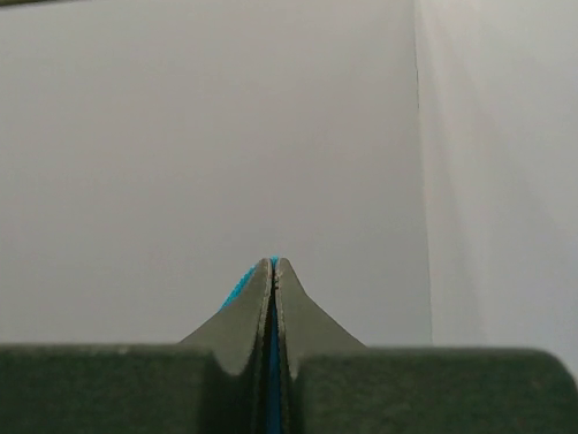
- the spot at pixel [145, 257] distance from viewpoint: 841 millimetres
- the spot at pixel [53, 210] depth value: 819 millimetres
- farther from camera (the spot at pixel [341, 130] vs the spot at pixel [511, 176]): the spot at pixel [341, 130]
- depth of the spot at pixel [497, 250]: 565 millimetres
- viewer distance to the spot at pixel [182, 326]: 866 millimetres
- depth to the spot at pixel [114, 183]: 814 millimetres
